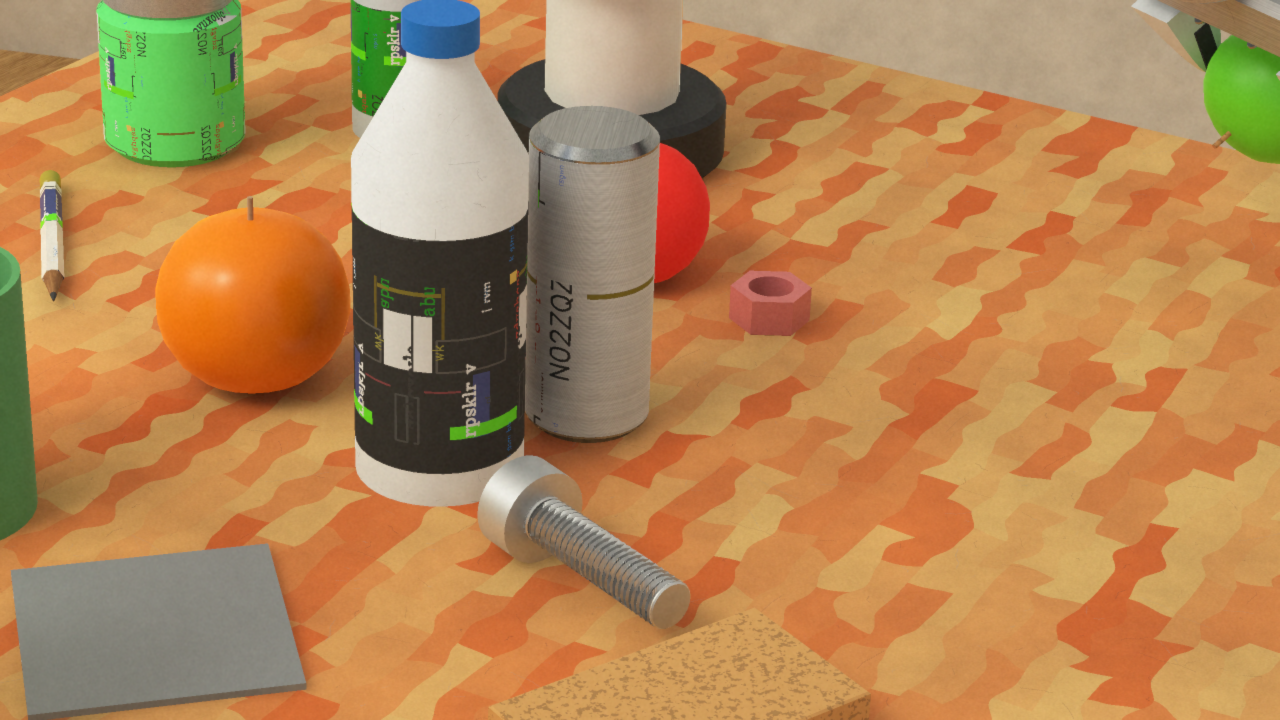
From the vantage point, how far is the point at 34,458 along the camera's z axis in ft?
3.643

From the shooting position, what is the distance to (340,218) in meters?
1.367

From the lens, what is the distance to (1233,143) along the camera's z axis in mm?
1301

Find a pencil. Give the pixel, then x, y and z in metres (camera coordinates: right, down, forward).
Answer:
[51, 232], at (-0.277, -0.060, 1.320)

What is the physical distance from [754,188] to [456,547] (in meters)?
0.378

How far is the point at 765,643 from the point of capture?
100.9 cm

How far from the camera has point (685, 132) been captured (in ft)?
4.579

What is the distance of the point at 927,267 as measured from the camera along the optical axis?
1.341m

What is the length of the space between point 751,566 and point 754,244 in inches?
11.66

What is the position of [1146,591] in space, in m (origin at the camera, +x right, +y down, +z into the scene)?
(0.197, 0.090, 1.089)

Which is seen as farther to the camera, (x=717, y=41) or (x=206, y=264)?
(x=717, y=41)

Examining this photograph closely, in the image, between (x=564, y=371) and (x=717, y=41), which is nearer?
(x=564, y=371)

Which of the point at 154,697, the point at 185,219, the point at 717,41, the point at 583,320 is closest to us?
the point at 154,697

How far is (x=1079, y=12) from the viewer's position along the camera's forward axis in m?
3.418

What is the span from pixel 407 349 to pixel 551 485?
0.259 ft

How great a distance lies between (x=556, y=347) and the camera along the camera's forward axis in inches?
45.51

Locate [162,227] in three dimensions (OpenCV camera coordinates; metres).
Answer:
(-0.230, -0.064, 1.351)

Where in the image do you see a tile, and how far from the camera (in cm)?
(153, 632), 103.4 cm

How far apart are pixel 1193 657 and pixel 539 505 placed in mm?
253
